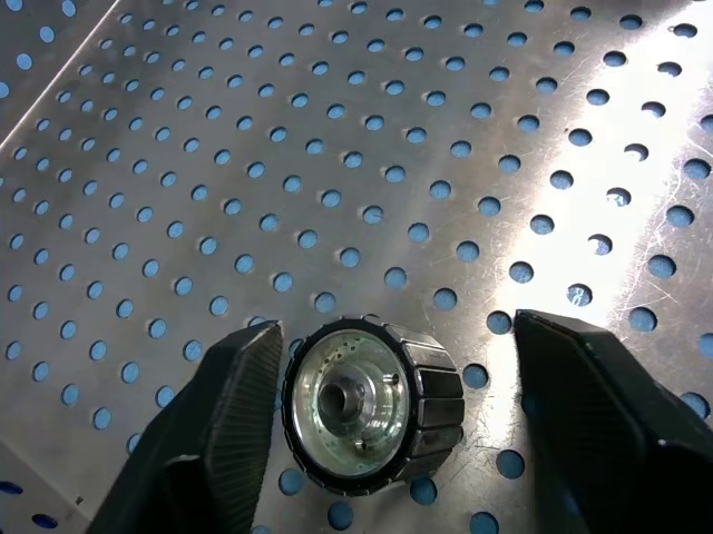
Question: Depth to the surface at 323,221, please. Report lengths in centimetres.
Answer: 13 centimeters

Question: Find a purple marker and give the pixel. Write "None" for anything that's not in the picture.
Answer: None

Question: What's the depth to the surface at 490,56? Report lengths in centimetres.
Answer: 14 centimeters

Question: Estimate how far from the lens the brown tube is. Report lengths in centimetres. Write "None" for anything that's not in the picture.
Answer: None

Question: From where this photo was taken, how far away is the roller? Report lengths in centimetres. Write "None" for anything that's not in the picture.
Answer: 9 centimeters

